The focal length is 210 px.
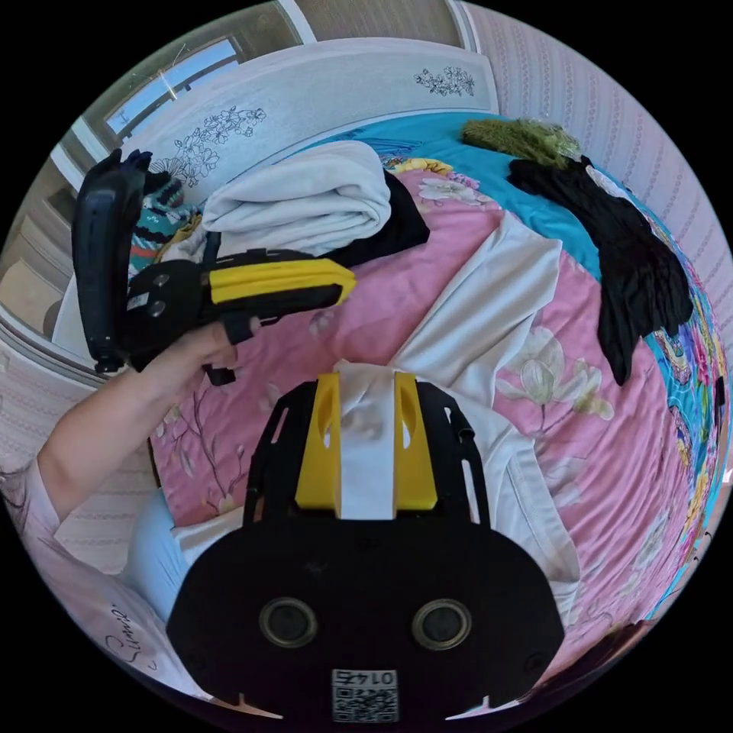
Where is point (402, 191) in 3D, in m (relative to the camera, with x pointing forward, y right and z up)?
(0.269, 0.057, 0.298)

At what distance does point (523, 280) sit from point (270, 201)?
1.158 feet

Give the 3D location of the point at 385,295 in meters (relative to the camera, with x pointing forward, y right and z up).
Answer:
(0.254, 0.023, 0.099)

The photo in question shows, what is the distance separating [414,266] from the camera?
256 mm

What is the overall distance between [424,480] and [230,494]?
280 millimetres

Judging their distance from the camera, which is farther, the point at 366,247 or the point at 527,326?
the point at 366,247

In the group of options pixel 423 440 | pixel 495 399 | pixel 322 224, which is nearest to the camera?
pixel 423 440

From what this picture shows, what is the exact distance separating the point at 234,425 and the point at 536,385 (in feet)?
1.21

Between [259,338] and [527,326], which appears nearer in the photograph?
[527,326]

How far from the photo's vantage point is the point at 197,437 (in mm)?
254

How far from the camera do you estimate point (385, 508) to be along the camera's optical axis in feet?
0.61

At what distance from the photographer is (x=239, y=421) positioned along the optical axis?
0.811 feet

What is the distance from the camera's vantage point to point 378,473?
0.634ft

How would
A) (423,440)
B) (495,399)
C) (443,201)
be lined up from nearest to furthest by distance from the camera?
(423,440) → (495,399) → (443,201)

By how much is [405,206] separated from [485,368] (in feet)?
0.82

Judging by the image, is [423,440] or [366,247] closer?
[423,440]

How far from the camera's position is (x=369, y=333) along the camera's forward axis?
0.801 feet

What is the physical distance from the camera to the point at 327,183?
192 millimetres

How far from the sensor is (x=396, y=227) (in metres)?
0.25

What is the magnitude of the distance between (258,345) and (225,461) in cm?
16.7

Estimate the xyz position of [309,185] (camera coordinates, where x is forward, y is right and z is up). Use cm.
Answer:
(19.3, -7.0, 22.7)

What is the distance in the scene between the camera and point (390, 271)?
0.26 metres

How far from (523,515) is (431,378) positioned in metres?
0.18
